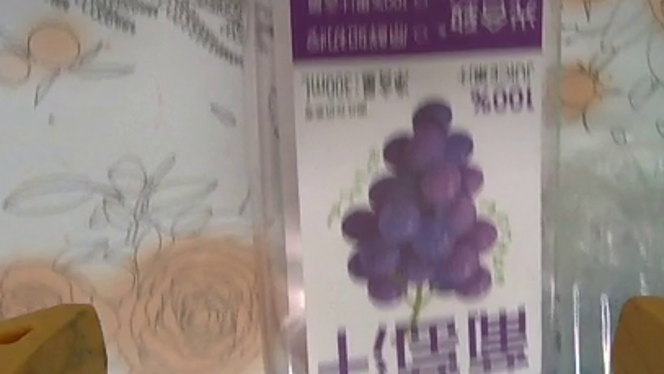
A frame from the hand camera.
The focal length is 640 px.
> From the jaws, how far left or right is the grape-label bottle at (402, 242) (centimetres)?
right by 0.9 cm
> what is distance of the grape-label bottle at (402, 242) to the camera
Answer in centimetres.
13.3 cm
